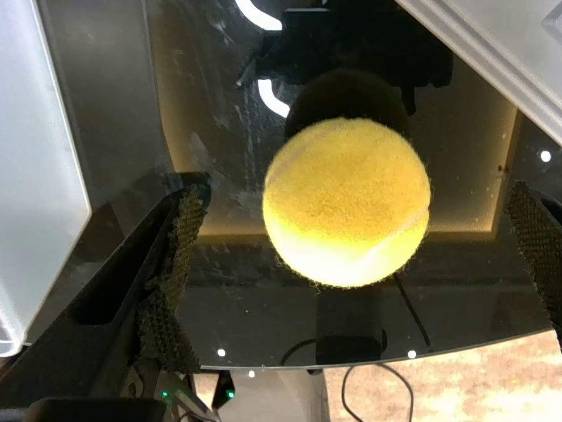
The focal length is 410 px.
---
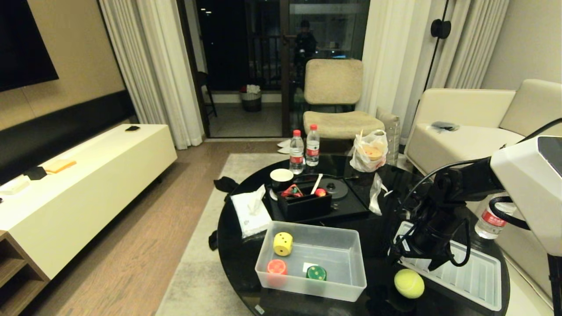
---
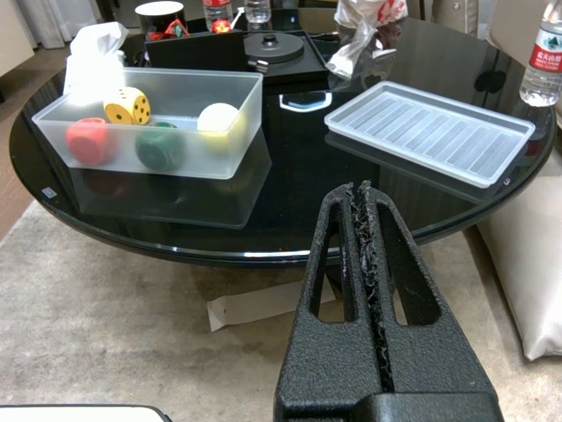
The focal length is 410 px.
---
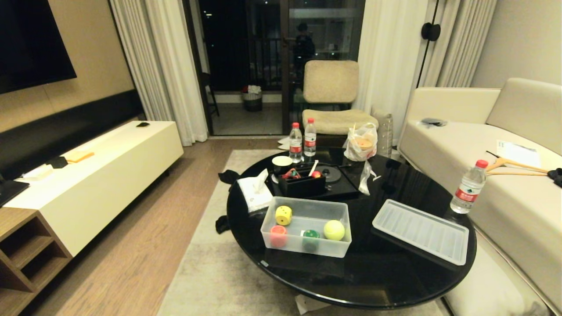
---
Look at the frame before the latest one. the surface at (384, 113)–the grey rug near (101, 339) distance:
70.8 cm
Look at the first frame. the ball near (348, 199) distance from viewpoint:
13.3 cm
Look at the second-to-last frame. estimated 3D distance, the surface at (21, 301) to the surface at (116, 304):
21.8 cm
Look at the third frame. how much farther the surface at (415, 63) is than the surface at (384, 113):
14.9 cm
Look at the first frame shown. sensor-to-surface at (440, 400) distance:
96.8 cm
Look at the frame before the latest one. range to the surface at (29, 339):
87.4 cm
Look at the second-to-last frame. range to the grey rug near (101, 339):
85.8 cm
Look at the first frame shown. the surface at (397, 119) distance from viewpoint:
17.2 cm
